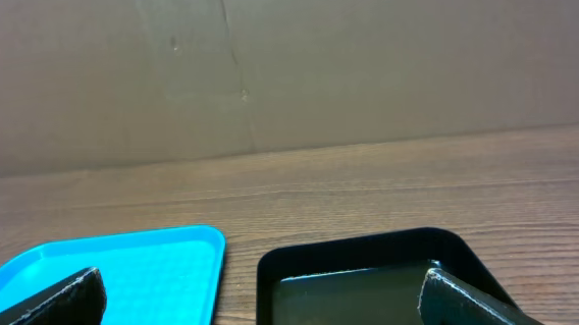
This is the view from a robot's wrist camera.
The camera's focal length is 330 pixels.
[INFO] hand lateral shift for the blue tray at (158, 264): Left by 126 millimetres
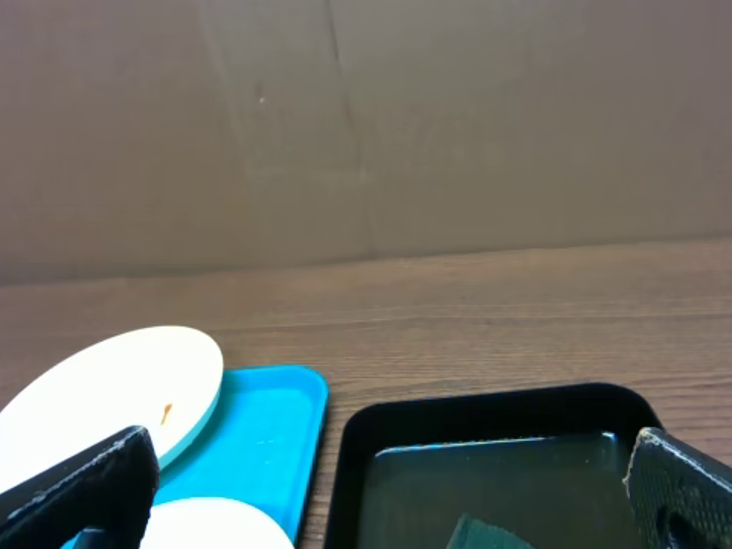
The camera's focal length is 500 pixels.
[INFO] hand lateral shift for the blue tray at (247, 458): Left by 105 millimetres
